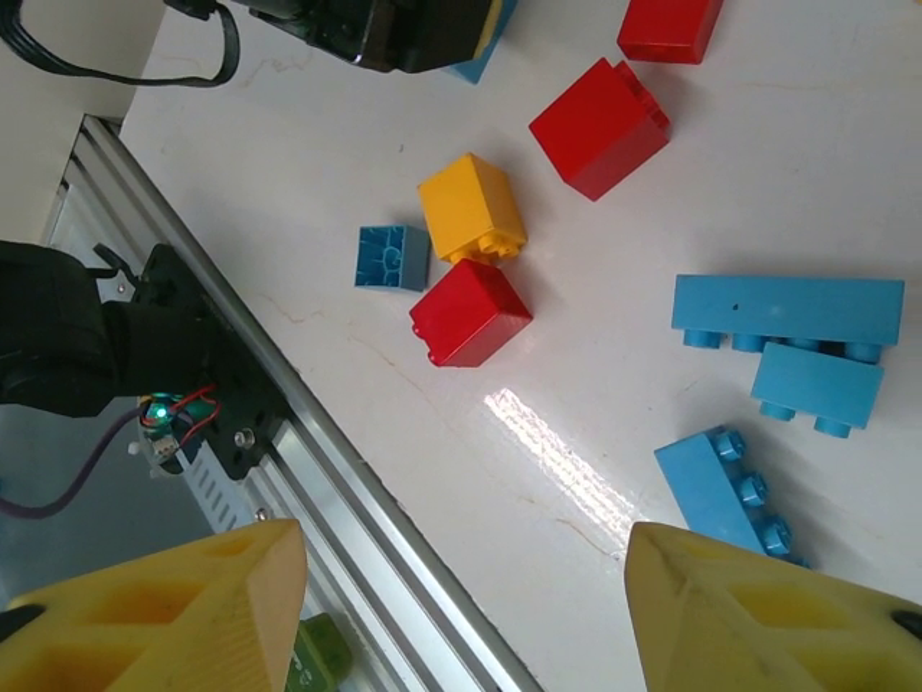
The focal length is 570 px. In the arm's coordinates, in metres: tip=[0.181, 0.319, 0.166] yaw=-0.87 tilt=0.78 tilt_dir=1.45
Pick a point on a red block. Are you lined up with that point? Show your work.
Red block: at (607, 126)
Where the gripper would land if it went straight down: (661, 466)
Gap right in the image: about -0.017 m
Gap up in the image: about 0.126 m
Image right, in the arm's axes = (cos(yaw), sin(yaw)) = (cos(-0.87), sin(-0.87)) = (0.645, -0.764)
Image up, in the arm's axes = (-sin(yaw), cos(yaw)) = (0.764, 0.645)
Move = gap right * image right + gap up * image up = -0.017 * (0.645, -0.764) + 0.126 * (0.764, 0.645) = (0.085, 0.094) m
New position = tip + move = (0.181, 0.319) + (0.085, 0.094) = (0.266, 0.413) m
Distance to move = sqrt(0.085^2 + 0.094^2) = 0.127 m
Lined up (within 0.02 m)? 0.127 >= 0.02, so no
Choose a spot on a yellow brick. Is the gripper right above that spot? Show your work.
Yellow brick: at (468, 202)
Where the gripper would land if it went straight down: (661, 466)
Gap right in the image: about -0.080 m
Gap up in the image: about 0.107 m
Image right, in the arm's axes = (cos(yaw), sin(yaw)) = (cos(-0.87), sin(-0.87)) = (0.645, -0.764)
Image up, in the arm's axes = (-sin(yaw), cos(yaw)) = (0.764, 0.645)
Move = gap right * image right + gap up * image up = -0.080 * (0.645, -0.764) + 0.107 * (0.764, 0.645) = (0.030, 0.130) m
New position = tip + move = (0.181, 0.319) + (0.030, 0.130) = (0.211, 0.449) m
Distance to move = sqrt(0.030^2 + 0.130^2) = 0.133 m
Lined up (within 0.02 m)? 0.133 >= 0.02, so no
